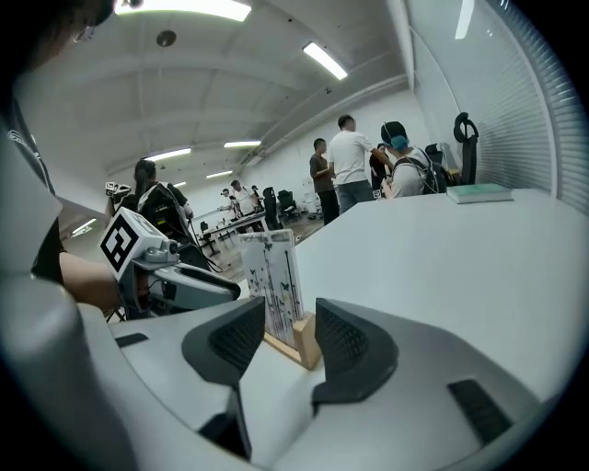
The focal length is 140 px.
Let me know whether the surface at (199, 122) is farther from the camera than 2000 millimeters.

Yes.

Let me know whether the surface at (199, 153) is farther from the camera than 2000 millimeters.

Yes.

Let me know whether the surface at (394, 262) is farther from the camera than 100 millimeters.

Yes.

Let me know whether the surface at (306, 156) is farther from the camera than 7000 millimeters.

No.

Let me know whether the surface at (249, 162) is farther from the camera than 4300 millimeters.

Yes.

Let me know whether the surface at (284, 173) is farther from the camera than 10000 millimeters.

No.

